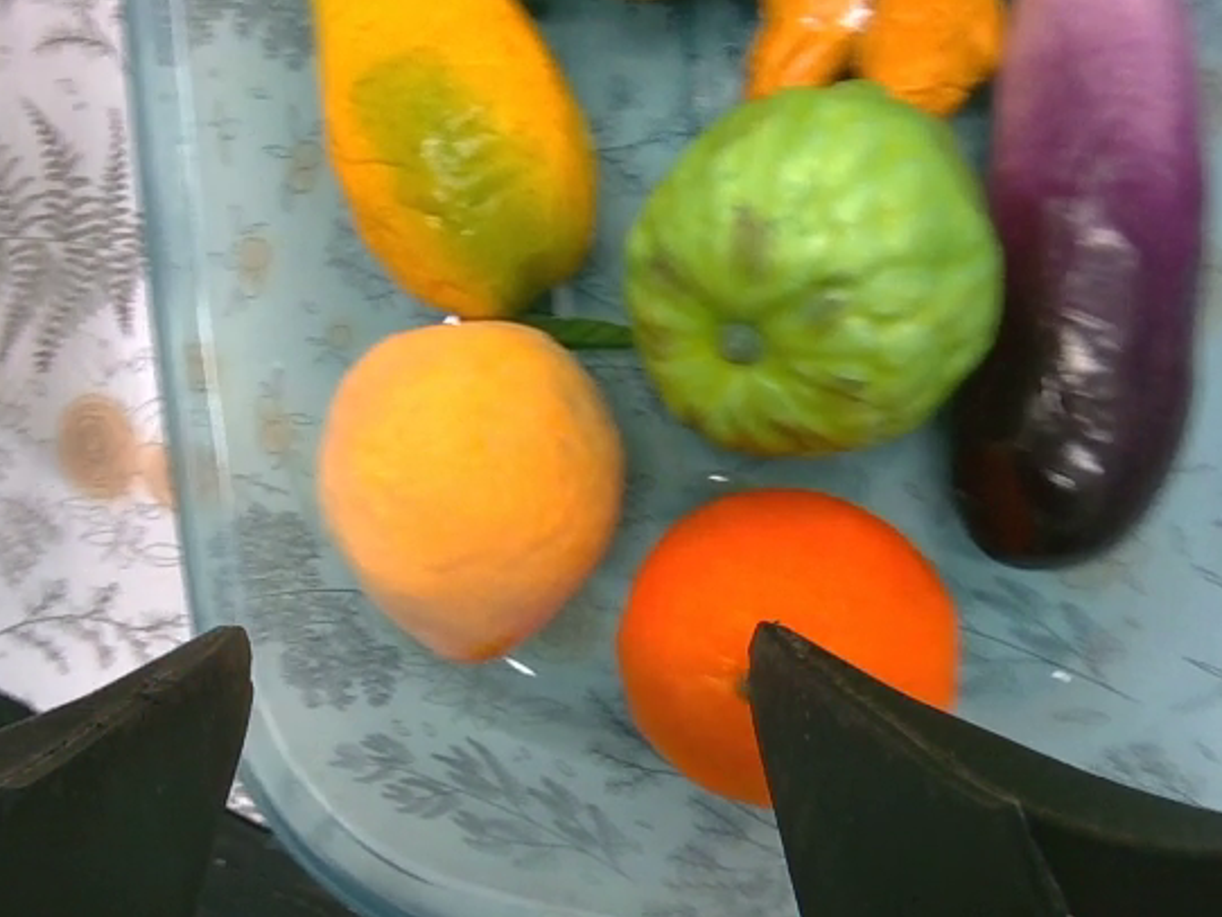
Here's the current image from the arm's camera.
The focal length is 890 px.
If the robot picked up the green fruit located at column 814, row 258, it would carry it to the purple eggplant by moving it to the right in the frame.
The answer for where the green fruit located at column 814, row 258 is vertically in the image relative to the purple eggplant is up.
